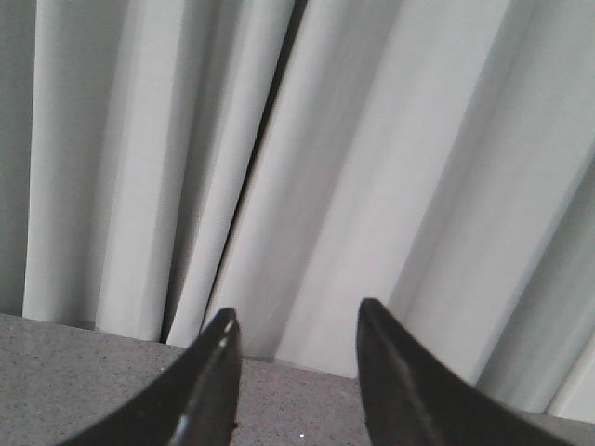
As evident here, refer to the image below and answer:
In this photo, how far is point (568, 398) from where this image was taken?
672mm

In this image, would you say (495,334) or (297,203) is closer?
(297,203)

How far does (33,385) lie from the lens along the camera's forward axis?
531 mm

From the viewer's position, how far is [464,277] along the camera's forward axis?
620 mm

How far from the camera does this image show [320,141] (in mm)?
552

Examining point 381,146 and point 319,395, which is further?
point 319,395

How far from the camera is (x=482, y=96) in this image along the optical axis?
510 millimetres

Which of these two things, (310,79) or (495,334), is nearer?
(310,79)

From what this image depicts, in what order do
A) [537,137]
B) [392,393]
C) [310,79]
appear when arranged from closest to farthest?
[392,393] < [310,79] < [537,137]

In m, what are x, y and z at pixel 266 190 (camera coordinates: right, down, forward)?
(-0.034, -0.027, 0.551)

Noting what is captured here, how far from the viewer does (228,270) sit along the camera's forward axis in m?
0.595

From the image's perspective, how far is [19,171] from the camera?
58.3cm

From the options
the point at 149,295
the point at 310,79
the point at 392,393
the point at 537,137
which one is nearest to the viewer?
the point at 392,393

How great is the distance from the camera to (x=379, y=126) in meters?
0.544

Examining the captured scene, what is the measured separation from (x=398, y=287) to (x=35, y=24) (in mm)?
514

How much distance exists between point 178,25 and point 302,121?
0.535 ft

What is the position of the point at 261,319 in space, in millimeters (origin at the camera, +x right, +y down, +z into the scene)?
(-47, 153, 655)

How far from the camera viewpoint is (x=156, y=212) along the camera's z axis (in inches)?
21.78

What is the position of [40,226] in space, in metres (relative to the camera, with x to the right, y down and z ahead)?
(-0.316, 0.018, 0.574)

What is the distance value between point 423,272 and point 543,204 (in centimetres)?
17.1

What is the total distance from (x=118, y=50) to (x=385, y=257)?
40.7cm

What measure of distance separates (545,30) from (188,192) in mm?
450

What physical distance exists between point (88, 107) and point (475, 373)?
0.624 m
